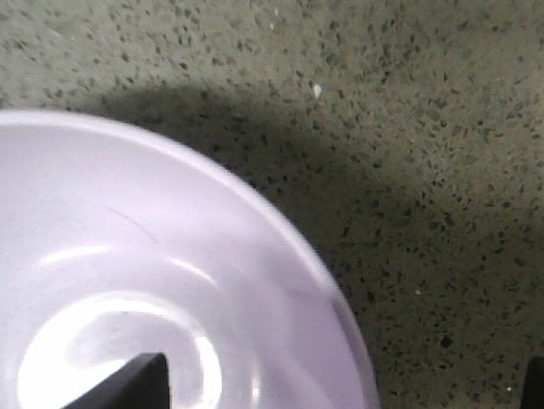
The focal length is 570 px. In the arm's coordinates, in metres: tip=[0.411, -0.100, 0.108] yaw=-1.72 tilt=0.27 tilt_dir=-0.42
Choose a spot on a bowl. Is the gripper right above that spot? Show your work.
Bowl: at (132, 247)
Where the gripper would land: (351, 398)
Offset right in the image ≈ -0.054 m
Offset up in the image ≈ 0.028 m
Image right, in the arm's axes = (cos(yaw), sin(yaw)) = (cos(-1.72), sin(-1.72)) = (-0.149, -0.989)
Image up, in the arm's axes = (-sin(yaw), cos(yaw)) = (0.989, -0.149)
Move = offset right × image right + offset up × image up = -0.054 × (-0.149, -0.989) + 0.028 × (0.989, -0.149) = (0.036, 0.049) m
Target = tip + move = (0.411, -0.100) + (0.036, 0.049) = (0.447, -0.051) m
Distance to move = √(0.036² + 0.049²) = 0.061 m
Lined up (within 0.02 m)? 0.061 ≥ 0.02, so no
